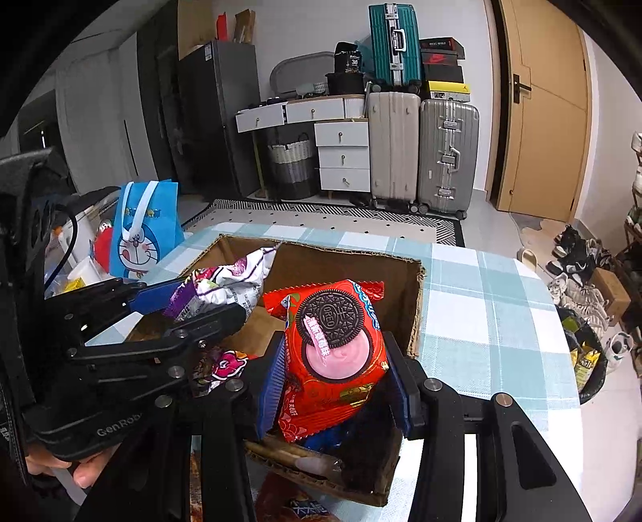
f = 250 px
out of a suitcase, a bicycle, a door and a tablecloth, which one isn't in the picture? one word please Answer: bicycle
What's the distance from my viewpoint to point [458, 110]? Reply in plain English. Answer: The depth is 43.3 in.
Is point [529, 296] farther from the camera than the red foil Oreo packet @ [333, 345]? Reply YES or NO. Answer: YES
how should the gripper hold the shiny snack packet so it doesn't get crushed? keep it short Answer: lightly, by the sealed edge
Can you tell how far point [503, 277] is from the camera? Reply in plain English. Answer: I'd say 13.3 in.
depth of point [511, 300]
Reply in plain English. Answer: Depth: 11.7 in.
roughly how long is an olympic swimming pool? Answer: an olympic swimming pool is 50 metres long.
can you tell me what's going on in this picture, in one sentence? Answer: a black gripper is over an open cardboard box of snack packets on a checked tablecloth, in a room with suitcases, a white desk and shoes by a wooden door.
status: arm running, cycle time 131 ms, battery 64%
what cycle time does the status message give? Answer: 131 ms
